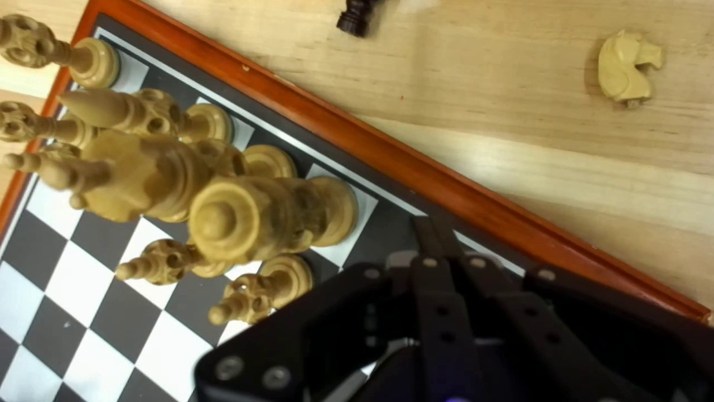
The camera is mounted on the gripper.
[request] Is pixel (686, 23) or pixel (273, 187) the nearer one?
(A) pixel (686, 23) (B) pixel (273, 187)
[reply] (B)
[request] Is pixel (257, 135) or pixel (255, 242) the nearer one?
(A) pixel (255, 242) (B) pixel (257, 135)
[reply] (A)
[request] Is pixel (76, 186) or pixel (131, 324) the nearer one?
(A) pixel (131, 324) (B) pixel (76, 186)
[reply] (B)
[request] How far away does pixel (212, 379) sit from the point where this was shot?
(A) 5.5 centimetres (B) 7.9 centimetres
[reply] (B)
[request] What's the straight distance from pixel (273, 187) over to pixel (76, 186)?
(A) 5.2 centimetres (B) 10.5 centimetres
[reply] (A)
